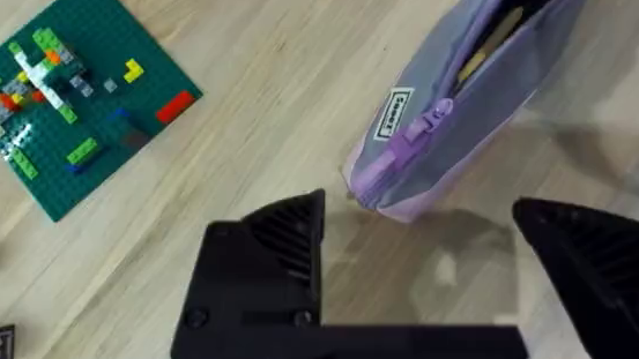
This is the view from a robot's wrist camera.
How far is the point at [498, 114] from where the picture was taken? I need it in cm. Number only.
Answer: 28.6
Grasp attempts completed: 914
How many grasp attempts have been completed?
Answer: 914 grasp attempts
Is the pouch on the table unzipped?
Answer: Yes, the pouch is open along its zipper.
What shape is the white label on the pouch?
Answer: The label is rectangular.
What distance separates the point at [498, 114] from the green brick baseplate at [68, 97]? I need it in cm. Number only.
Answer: 34.5
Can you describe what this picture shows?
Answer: A black gripper is held over a light wooden surface with an open grey and purple zippered pouch and a green baseplate with colourful toy bricks on it.
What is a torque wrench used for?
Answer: A torque wrench is used to tighten bolts or nuts to a specific torque.
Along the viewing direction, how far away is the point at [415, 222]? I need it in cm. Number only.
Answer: 32.9
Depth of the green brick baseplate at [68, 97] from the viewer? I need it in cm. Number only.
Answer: 36.1
